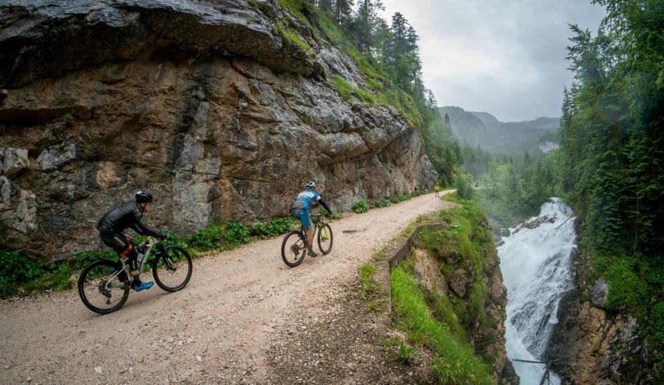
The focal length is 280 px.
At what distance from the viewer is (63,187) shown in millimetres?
8172

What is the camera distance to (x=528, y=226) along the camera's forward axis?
36.1 meters

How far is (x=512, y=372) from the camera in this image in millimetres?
16172

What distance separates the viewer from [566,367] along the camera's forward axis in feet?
54.3

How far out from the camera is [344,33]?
32625 millimetres

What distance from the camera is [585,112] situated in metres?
18.7

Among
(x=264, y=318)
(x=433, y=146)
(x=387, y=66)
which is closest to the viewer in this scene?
(x=264, y=318)

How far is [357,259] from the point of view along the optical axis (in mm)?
7957

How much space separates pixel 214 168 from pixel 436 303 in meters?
9.09

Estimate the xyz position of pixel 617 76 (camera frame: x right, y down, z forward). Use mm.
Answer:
(17078, -6962, 16875)

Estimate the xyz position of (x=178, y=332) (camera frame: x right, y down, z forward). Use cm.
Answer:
(-250, 228, 459)

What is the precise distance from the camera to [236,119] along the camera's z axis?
11.3 meters

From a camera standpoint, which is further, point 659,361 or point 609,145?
point 609,145

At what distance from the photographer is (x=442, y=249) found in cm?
1174

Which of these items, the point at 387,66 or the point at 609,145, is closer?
the point at 609,145

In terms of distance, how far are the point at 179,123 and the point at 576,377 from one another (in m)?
23.7

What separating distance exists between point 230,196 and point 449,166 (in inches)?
1739

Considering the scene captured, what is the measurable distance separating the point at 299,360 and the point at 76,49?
33.6 ft

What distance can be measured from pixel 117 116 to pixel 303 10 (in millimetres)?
19756

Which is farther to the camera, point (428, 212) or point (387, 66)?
point (387, 66)

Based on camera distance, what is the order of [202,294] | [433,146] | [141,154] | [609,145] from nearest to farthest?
[202,294] → [141,154] → [609,145] → [433,146]

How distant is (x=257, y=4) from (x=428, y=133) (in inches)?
1553

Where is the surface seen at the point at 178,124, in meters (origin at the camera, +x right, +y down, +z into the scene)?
(-5.50, -2.43, 10.10)
